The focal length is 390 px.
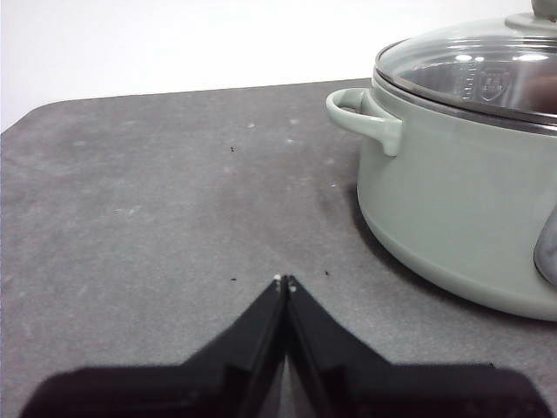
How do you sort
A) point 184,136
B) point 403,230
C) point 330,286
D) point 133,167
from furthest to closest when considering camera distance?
point 184,136 > point 133,167 > point 330,286 > point 403,230

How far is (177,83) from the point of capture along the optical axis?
72.4 cm

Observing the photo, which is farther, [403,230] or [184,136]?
[184,136]

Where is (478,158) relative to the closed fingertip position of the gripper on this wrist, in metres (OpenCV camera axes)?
(0.101, -0.054, 0.076)

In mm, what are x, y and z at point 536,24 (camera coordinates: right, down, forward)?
(157, -115, 246)

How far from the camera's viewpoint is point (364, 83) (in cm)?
73.2

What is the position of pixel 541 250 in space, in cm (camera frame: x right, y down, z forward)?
(13.3, 2.1, 20.6)

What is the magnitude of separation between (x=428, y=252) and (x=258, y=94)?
51.7cm

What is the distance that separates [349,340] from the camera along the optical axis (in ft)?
0.29

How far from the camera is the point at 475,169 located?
21.1 centimetres

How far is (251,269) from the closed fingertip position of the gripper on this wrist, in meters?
0.18

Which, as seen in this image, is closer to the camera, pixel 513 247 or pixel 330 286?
pixel 513 247

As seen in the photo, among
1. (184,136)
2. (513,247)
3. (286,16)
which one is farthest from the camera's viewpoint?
(286,16)

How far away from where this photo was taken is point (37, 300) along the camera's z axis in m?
0.30

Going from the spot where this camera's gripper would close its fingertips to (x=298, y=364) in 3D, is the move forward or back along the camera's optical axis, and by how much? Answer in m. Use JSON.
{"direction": "back", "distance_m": 0.033}

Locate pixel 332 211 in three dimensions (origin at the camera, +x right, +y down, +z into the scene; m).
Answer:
(0.046, 0.002, 0.380)

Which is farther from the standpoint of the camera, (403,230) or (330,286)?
(330,286)

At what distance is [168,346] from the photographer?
25.7 centimetres

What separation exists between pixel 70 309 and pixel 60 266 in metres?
0.06

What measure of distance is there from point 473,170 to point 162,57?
2.063 feet

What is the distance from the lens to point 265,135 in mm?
543

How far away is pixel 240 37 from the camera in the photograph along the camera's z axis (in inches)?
27.51

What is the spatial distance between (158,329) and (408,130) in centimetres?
20.7

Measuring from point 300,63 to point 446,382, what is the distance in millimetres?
744

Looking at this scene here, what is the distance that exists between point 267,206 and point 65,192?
8.88 inches

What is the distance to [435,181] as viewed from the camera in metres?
0.23

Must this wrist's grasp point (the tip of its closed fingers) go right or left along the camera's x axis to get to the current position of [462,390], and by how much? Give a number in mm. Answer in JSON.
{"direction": "right", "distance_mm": 24}
